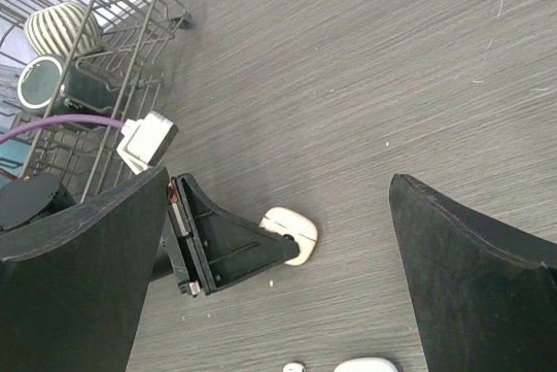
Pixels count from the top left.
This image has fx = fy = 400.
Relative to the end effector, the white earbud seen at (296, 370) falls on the right.
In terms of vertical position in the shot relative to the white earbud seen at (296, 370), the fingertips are further up.
